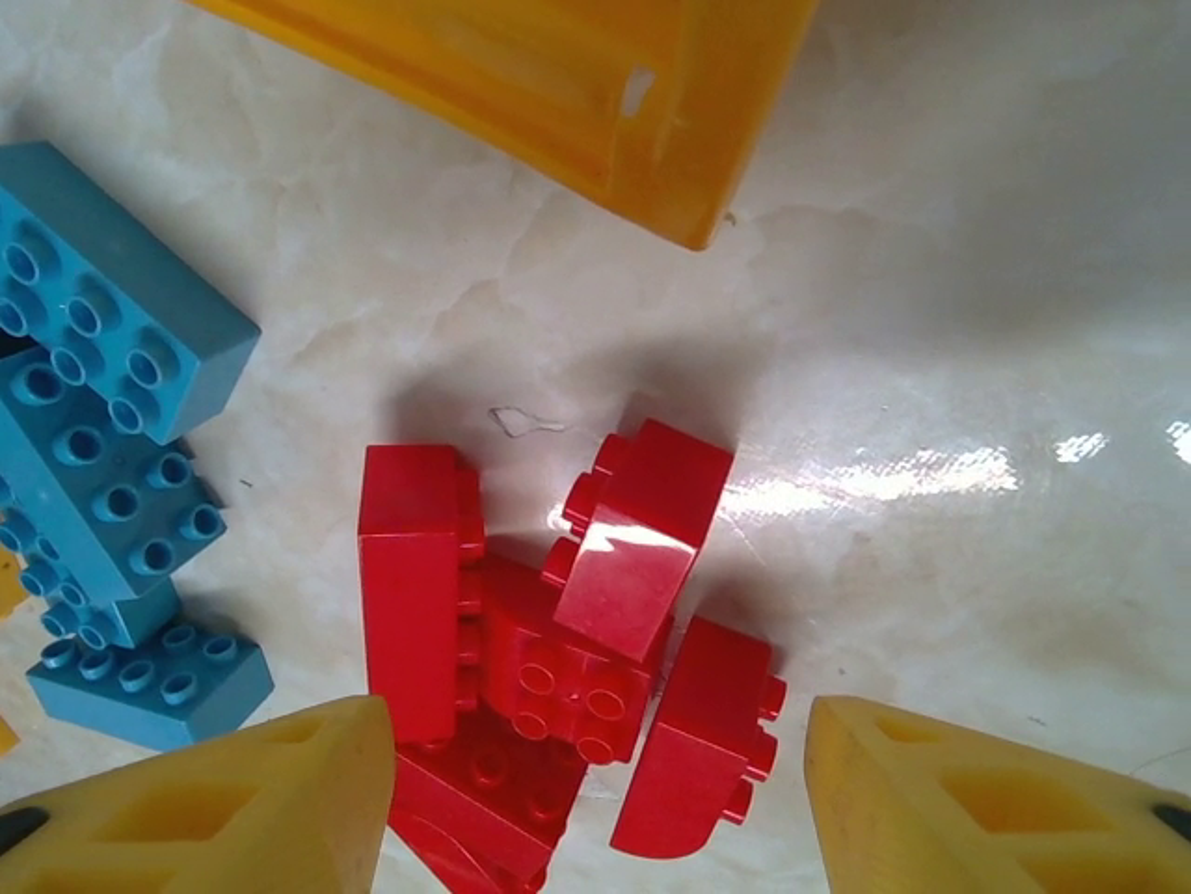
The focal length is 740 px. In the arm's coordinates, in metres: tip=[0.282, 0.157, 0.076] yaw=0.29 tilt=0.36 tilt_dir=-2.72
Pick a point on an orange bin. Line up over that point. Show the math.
Orange bin: at (655, 110)
Spot straight below the gripper: (673, 568)
Offset right in the image ≈ -0.001 m
Offset up in the image ≈ 0.070 m
Image right, in the arm's axes = (cos(yaw), sin(yaw)) = (cos(0.29), sin(0.29)) = (0.958, 0.286)
Image up, in the arm's axes = (-sin(yaw), cos(yaw)) = (-0.286, 0.958)
Move = offset right × image right + offset up × image up = -0.001 × (0.958, 0.286) + 0.070 × (-0.286, 0.958) = (-0.021, 0.067) m
New position = tip + move = (0.282, 0.157) + (-0.021, 0.067) = (0.261, 0.224) m
Length of the move = √((-0.021)² + 0.067²) = 0.070 m
Lined up to begin with (within 0.02 m)? 0.070 ≥ 0.02, so no
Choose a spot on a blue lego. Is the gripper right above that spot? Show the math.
Blue lego: at (131, 325)
Spot straight below the gripper: (673, 568)
Offset right in the image ≈ -0.123 m
Offset up in the image ≈ 0.026 m
Image right, in the arm's axes = (cos(yaw), sin(yaw)) = (cos(0.29), sin(0.29)) = (0.958, 0.286)
Image up, in the arm's axes = (-sin(yaw), cos(yaw)) = (-0.286, 0.958)
Move = offset right × image right + offset up × image up = -0.123 × (0.958, 0.286) + 0.026 × (-0.286, 0.958) = (-0.125, -0.010) m
New position = tip + move = (0.282, 0.157) + (-0.125, -0.010) = (0.157, 0.147) m
Length of the move = √((-0.125)² + (-0.010)²) = 0.125 m
Lined up (within 0.02 m)? 0.125 ≥ 0.02, so no
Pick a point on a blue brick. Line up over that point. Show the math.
Blue brick: at (172, 693)
Spot straight below the gripper: (673, 568)
Offset right in the image ≈ -0.145 m
Offset up in the image ≈ -0.083 m
Image right, in the arm's axes = (cos(yaw), sin(yaw)) = (cos(0.29), sin(0.29)) = (0.958, 0.286)
Image up, in the arm's axes = (-sin(yaw), cos(yaw)) = (-0.286, 0.958)
Move = offset right × image right + offset up × image up = -0.145 × (0.958, 0.286) + (-0.083) × (-0.286, 0.958) = (-0.115, -0.121) m
New position = tip + move = (0.282, 0.157) + (-0.115, -0.121) = (0.167, 0.036) m
Length of the move = √((-0.115)² + (-0.121)²) = 0.167 m
Lined up to begin with (within 0.02 m)? 0.167 ≥ 0.02, so no
